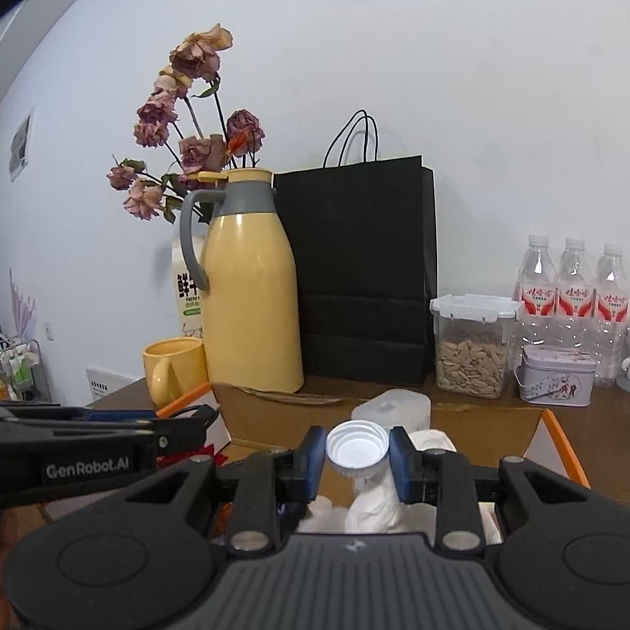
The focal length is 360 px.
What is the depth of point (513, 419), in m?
0.283
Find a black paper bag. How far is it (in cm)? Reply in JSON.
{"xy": [360, 226], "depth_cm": 49.5}
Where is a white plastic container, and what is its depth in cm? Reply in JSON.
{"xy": [551, 375], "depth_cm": 42.5}
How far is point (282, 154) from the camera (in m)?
0.605
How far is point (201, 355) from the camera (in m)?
0.477
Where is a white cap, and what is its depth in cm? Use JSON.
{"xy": [535, 239], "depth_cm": 48.0}
